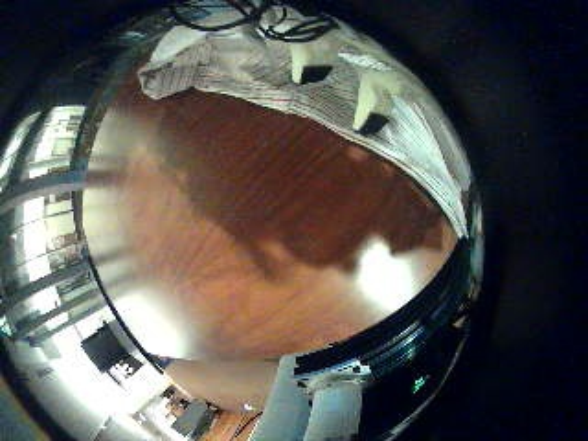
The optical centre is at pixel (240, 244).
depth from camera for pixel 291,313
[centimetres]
about 9.5 cm
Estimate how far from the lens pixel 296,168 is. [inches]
about 2.8 in
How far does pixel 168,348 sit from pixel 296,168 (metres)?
about 0.353 m
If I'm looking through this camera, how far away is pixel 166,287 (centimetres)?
about 15.1 cm
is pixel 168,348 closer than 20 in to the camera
yep
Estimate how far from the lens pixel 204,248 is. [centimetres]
about 11.1 cm
